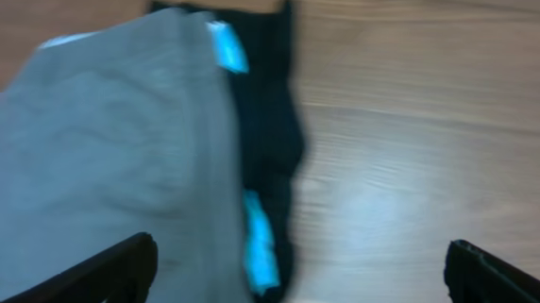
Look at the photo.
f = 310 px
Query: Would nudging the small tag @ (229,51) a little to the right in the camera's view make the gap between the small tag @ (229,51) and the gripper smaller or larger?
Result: smaller
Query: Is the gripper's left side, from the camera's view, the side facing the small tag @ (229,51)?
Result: yes
